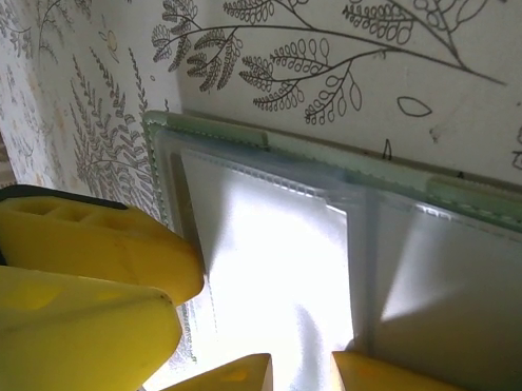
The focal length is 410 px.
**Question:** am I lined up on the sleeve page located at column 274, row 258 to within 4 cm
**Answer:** Yes.

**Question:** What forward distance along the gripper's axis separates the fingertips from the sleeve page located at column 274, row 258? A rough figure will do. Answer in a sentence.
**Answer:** Measured along the approach axis, the fingertips are short of the sleeve page located at column 274, row 258 by 1 in.

